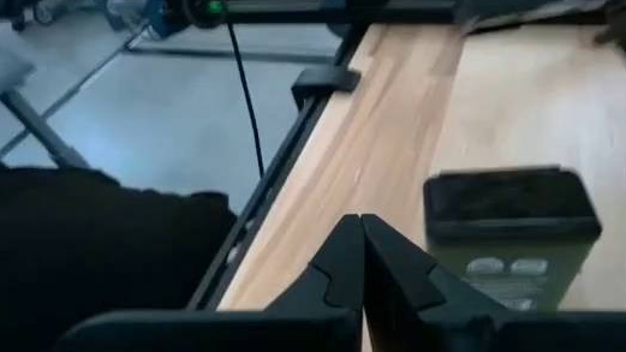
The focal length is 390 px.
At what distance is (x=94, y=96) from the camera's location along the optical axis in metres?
1.884

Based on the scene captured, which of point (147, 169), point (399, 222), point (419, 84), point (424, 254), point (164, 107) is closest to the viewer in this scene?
point (424, 254)

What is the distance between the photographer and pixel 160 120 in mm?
1620

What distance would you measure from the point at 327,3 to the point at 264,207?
0.795ft

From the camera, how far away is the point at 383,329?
7.9 cm

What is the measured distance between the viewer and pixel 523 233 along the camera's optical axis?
133 millimetres

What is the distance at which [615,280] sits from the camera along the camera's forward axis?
0.191 metres

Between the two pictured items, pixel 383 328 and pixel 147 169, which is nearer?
pixel 383 328

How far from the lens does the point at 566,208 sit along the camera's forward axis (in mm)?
133

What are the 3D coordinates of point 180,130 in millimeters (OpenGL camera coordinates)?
(-519, 180, -1542)

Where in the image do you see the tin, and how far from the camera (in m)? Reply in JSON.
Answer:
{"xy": [512, 226], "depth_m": 0.134}

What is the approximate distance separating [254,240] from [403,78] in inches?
7.28

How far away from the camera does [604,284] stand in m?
0.191

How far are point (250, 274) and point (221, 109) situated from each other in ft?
4.583

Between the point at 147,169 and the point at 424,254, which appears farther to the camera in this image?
the point at 147,169

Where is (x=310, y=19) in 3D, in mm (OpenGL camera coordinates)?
(-2, 169, -418)

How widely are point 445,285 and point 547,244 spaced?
90 mm

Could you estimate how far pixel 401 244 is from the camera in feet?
0.273
